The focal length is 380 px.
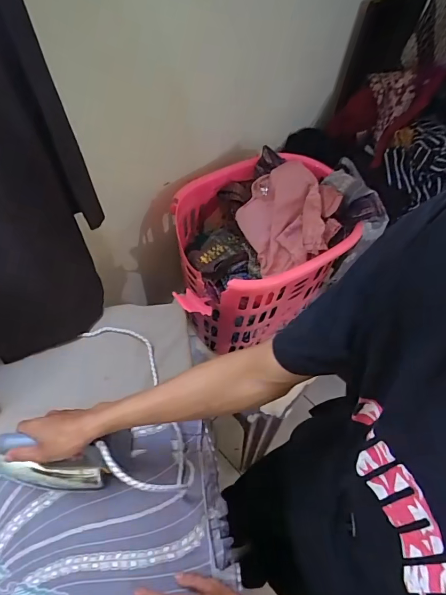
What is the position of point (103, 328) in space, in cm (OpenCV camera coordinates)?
(-22.9, 6.0, 73.0)

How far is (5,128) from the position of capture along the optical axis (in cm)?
48.6

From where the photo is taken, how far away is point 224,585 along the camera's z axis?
51.4cm

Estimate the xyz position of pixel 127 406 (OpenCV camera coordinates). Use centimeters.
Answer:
(-12.3, 13.9, 48.7)

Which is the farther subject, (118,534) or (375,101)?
(375,101)

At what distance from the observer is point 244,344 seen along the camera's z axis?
1053 millimetres

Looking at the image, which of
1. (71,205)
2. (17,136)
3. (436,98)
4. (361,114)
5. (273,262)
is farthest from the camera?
(361,114)

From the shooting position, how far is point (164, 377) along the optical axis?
76.6 centimetres

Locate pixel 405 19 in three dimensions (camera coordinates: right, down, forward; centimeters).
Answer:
(48.9, -74.5, 101.9)

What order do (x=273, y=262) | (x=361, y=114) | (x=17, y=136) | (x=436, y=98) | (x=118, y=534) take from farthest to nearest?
(x=361, y=114) → (x=436, y=98) → (x=273, y=262) → (x=118, y=534) → (x=17, y=136)

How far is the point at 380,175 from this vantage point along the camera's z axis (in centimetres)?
103.3

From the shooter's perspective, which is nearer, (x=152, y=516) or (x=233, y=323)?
(x=152, y=516)

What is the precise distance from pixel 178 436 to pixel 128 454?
84 millimetres

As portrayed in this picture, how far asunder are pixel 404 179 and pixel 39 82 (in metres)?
0.882

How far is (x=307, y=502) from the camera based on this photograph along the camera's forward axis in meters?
0.610

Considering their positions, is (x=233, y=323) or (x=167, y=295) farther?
(x=167, y=295)

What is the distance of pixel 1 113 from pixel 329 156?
99.8cm

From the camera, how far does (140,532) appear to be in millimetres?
555

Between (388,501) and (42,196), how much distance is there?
593mm

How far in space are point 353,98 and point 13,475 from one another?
1200 millimetres

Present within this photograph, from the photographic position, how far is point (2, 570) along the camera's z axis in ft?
1.706

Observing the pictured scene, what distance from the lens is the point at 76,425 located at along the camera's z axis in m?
0.490

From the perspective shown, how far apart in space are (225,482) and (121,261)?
3.738 feet
